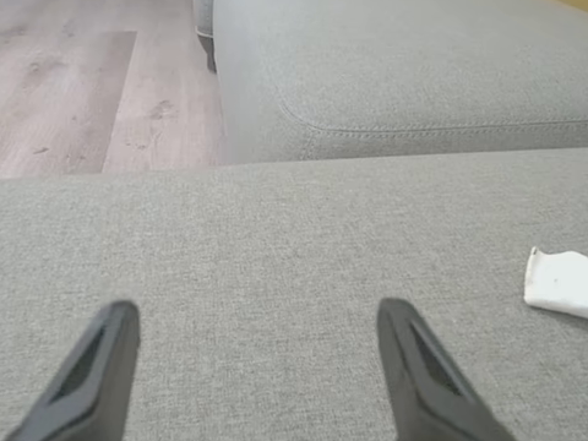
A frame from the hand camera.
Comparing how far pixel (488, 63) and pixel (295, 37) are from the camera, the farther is pixel (295, 37).
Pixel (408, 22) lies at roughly 81 cm from the camera.
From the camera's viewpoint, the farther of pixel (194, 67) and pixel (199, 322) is pixel (194, 67).
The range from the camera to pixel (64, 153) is 133 cm.
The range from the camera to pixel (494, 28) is 78 cm.
